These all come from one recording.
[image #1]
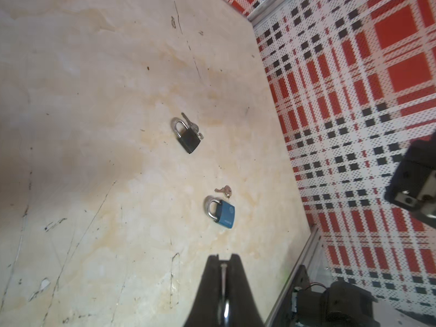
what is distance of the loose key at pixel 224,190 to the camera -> ~34.3 cm
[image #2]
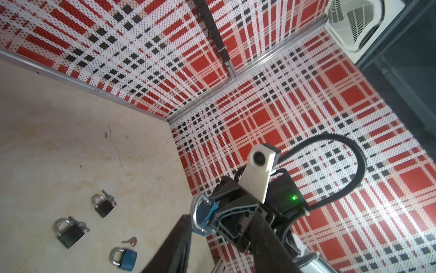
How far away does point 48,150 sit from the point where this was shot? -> ~34.7 cm
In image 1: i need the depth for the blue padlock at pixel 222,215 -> ~30.8 cm
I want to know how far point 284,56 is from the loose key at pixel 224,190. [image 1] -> ~54.1 cm
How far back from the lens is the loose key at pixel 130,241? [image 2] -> ~41.4 cm
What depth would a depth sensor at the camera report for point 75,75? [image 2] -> ~50.6 cm
